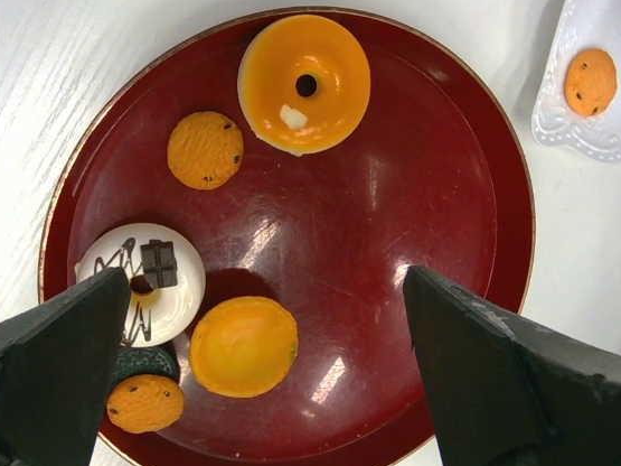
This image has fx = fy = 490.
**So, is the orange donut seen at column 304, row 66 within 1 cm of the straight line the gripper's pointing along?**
Nope

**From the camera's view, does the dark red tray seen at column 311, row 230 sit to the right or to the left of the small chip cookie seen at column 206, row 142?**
Right

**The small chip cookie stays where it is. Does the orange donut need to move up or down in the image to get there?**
Down

